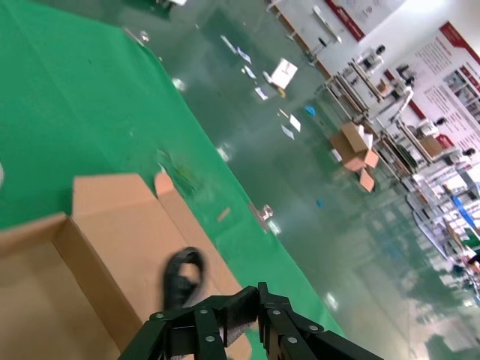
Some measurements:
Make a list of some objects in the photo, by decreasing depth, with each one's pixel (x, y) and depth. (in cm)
- red and white poster: [445, 70]; 607.0 cm
- brown cardboard box: [432, 146]; 602.3 cm
- brown cardboard box: [355, 161]; 391.2 cm
- white paper scrap: [368, 139]; 387.5 cm
- open cardboard box: [350, 148]; 386.1 cm
- open cardboard box: [81, 286]; 33.3 cm

